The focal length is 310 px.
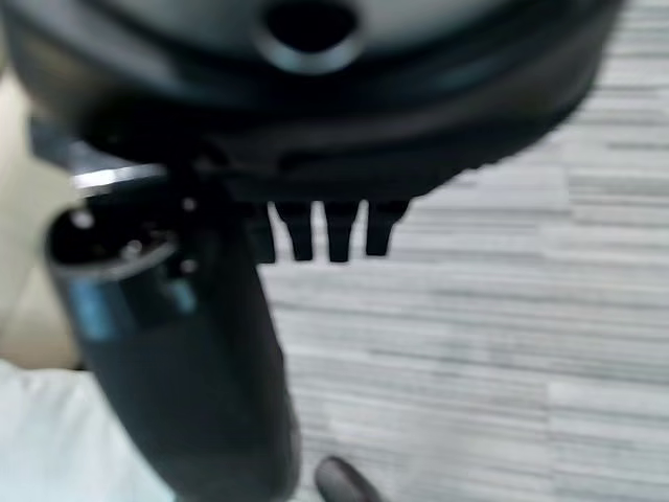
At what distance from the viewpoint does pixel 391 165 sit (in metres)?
0.066

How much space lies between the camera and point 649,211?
1.910 ft

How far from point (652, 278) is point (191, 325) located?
751 millimetres

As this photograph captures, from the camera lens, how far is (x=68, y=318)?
61mm

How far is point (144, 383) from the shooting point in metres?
0.067

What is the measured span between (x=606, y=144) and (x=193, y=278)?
86.3 centimetres

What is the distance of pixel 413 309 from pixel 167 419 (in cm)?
56.0

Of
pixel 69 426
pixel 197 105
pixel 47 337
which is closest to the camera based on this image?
pixel 197 105

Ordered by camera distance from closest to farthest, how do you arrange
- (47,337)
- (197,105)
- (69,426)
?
(197,105), (69,426), (47,337)

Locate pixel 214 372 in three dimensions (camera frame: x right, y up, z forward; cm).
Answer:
(-2.7, -2.5, 7.2)

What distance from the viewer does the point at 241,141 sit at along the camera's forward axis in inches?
2.24

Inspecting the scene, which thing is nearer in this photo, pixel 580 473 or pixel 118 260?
pixel 118 260

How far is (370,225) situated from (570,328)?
579 mm

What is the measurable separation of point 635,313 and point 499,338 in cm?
22.4

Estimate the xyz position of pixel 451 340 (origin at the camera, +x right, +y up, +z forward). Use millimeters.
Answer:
(209, -139, 563)

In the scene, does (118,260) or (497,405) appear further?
(497,405)

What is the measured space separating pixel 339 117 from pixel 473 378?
1.898 feet

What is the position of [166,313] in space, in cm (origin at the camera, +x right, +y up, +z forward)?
(-3.3, -1.0, 6.3)

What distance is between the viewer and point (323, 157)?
6.2cm

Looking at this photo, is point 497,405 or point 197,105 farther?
point 497,405

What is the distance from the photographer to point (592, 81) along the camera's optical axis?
62 mm

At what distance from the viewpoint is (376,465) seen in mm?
514

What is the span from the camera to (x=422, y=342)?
57.0cm
